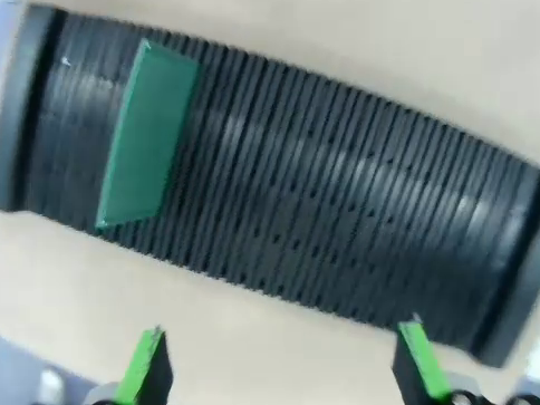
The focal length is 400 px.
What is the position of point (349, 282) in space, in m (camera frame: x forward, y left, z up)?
(0.310, -0.063, -0.063)

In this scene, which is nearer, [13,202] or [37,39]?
[37,39]

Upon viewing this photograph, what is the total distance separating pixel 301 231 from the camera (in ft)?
1.014

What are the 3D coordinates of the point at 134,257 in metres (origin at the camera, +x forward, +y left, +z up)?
(0.341, 0.120, -0.047)

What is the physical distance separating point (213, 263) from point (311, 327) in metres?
0.099

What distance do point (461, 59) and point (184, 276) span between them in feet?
0.981

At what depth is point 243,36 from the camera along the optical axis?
0.308m

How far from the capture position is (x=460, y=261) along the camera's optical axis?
11.85 inches

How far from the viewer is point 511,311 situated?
283mm

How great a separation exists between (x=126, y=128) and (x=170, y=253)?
12.2 cm

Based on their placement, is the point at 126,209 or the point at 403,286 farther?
the point at 403,286

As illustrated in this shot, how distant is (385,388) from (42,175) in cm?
36.5

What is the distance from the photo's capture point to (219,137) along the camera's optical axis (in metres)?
0.302

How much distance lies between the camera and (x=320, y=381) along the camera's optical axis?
343mm

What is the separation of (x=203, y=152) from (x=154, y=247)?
0.287 feet

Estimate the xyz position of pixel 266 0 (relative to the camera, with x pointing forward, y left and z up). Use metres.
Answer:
(0.302, 0.004, 0.165)

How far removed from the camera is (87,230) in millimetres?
322

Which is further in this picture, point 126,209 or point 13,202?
point 13,202

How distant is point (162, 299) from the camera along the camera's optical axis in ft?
1.123

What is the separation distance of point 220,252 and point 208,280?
3.4 cm

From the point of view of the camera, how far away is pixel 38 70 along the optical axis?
28.3 centimetres
